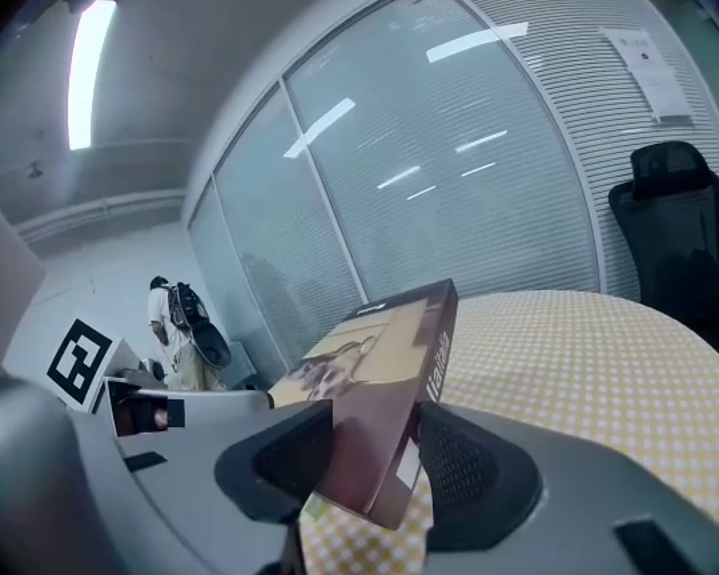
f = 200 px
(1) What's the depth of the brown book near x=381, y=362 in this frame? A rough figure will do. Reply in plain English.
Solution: Estimated at 126 mm.
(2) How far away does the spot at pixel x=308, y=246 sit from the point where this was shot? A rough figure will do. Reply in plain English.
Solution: Estimated at 1160 mm.
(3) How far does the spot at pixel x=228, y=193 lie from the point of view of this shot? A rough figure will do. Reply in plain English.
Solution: Its depth is about 1453 mm.
